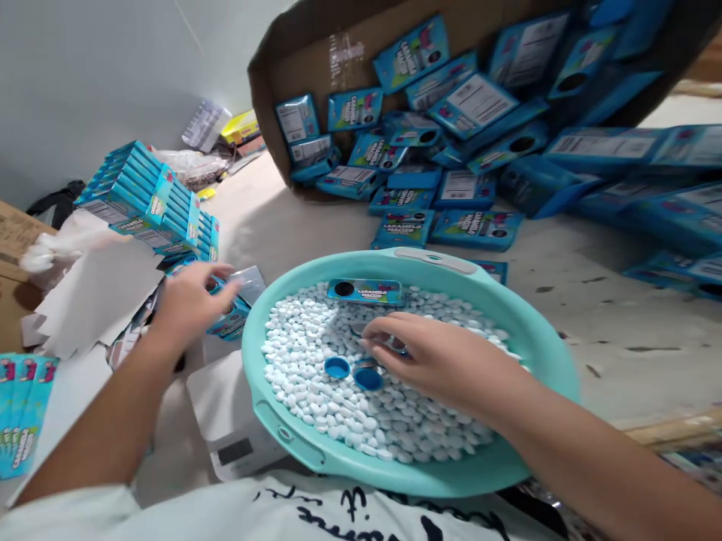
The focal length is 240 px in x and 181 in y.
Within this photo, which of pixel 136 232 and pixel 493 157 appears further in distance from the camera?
pixel 493 157

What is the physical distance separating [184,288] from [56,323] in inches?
16.88

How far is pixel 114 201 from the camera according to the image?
24.6 cm

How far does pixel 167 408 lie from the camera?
31.9cm

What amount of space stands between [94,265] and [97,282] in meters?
0.052

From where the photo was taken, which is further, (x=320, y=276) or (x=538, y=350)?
(x=320, y=276)

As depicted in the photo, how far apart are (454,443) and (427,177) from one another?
49.4 cm

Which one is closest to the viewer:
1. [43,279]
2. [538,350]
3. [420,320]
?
[420,320]

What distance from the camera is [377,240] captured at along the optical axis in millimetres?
466

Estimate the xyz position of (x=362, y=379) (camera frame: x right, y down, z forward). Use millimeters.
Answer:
(-1, 157, 281)

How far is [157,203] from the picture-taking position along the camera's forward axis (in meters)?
0.320

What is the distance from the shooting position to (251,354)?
11.16 inches

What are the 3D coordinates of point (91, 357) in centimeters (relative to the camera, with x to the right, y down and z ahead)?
(-46.9, 21.6, 28.7)

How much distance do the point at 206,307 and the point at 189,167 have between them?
0.670 metres

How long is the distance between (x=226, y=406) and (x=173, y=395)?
0.133 meters

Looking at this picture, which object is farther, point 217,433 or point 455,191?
point 455,191

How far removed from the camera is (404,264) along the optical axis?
36.5 cm

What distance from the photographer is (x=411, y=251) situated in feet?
1.190

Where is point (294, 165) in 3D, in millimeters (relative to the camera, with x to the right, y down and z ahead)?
(-153, -336, 561)

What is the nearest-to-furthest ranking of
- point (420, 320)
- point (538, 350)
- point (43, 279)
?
point (420, 320) → point (538, 350) → point (43, 279)

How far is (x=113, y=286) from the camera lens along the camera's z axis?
34.5cm

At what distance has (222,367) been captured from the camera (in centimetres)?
33.2

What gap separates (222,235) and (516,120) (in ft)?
1.975
